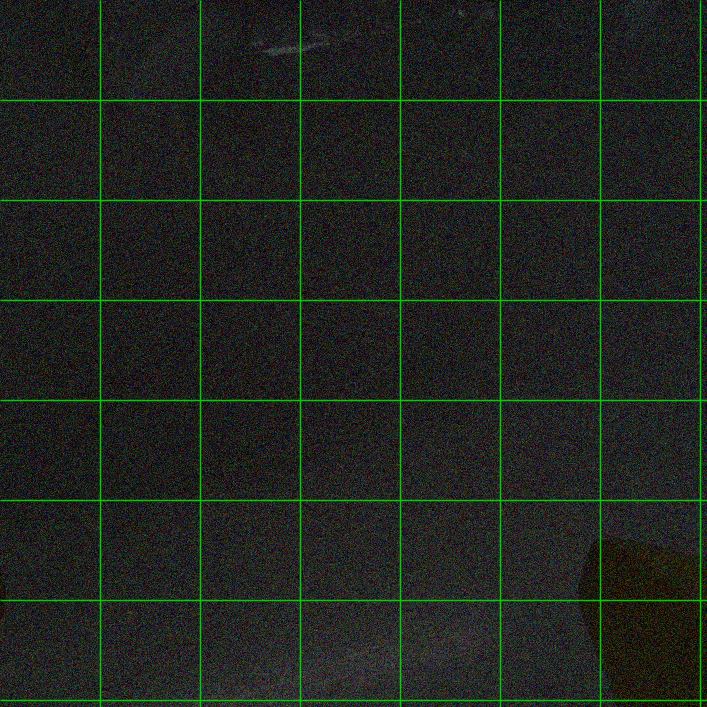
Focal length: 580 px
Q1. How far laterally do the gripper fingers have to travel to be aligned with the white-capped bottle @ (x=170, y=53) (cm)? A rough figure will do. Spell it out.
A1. Three centimetres left.

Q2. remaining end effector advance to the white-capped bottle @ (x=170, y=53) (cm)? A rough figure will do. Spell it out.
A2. Ten centimetres.

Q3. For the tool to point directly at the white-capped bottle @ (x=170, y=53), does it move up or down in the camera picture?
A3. Up.

